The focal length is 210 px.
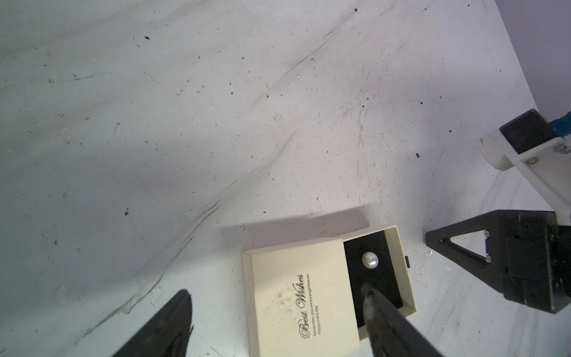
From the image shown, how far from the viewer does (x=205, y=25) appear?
217 millimetres

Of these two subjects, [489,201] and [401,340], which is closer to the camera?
[401,340]

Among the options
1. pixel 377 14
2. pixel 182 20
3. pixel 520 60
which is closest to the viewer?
pixel 182 20

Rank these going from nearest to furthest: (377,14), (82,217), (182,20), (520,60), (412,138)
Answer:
(82,217), (182,20), (412,138), (377,14), (520,60)

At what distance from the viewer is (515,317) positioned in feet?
0.95

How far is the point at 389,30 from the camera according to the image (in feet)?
1.05

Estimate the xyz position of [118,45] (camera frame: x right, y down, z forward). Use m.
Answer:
(-0.144, -0.107, 0.183)

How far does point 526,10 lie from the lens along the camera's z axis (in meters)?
0.45

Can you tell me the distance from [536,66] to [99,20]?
0.72 meters

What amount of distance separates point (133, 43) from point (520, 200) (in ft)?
1.82

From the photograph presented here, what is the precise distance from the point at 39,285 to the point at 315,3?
36.7cm

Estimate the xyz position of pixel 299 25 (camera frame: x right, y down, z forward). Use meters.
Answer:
(0.017, -0.173, 0.261)

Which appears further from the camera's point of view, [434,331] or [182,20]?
[434,331]

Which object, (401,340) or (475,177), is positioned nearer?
(401,340)

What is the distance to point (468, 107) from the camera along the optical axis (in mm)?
354

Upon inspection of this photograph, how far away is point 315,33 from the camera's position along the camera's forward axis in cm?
26.7

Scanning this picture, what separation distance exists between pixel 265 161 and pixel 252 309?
4.60 inches

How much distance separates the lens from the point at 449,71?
0.35 m

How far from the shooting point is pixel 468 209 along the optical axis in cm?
30.1

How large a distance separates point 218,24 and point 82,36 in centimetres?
11.6

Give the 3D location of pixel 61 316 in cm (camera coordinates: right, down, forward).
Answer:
(-14.6, 8.4, 13.7)

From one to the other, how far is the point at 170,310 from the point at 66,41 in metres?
0.22

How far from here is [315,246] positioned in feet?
0.56
